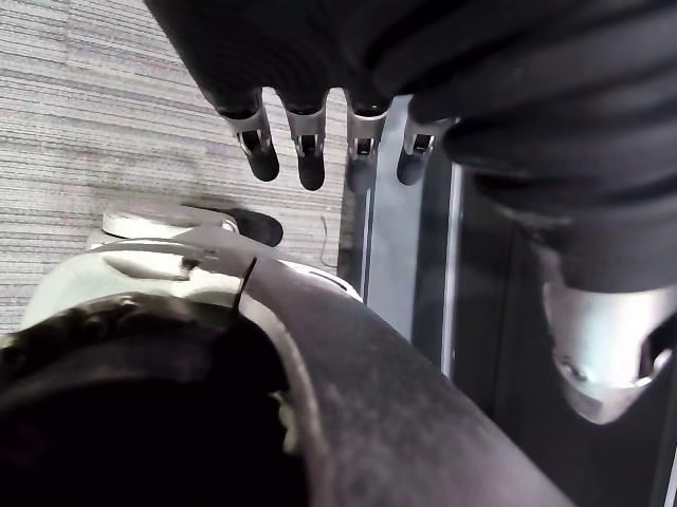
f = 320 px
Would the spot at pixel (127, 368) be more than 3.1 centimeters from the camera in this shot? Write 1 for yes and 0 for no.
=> 1
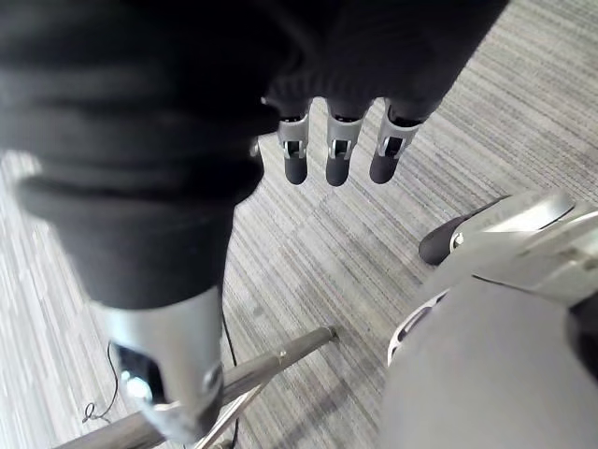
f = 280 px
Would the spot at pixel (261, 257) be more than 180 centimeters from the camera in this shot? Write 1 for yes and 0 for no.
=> 0
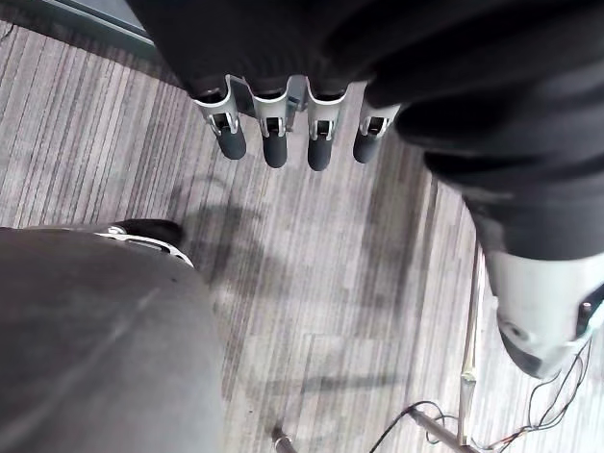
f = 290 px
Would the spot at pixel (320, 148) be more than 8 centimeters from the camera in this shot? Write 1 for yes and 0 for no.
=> 1
